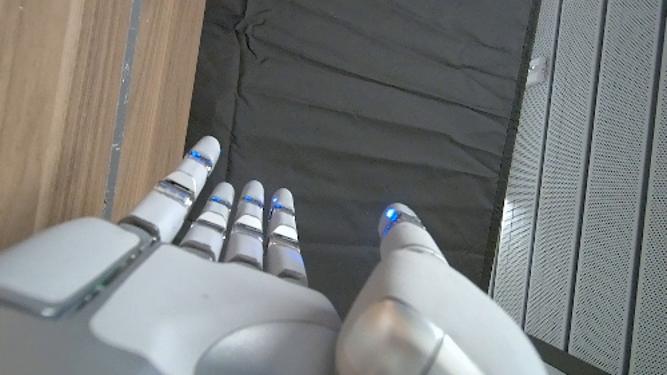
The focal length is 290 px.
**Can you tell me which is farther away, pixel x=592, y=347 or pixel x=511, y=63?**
Pixel x=592, y=347

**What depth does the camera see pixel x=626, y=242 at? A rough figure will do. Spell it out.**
Four feet

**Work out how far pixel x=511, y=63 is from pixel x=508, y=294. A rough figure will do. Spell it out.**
Four feet

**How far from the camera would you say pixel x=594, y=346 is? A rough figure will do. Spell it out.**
Four feet

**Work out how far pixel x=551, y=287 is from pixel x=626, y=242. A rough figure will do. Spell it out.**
One foot

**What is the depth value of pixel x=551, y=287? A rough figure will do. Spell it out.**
Five feet

